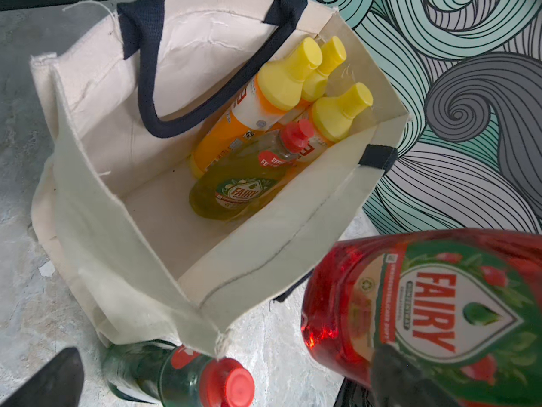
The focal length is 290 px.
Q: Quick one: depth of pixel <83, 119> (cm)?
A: 15.5
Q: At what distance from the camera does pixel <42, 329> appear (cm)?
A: 26.5
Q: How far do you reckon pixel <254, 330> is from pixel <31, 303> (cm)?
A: 28.0
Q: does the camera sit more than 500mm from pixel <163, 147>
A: no
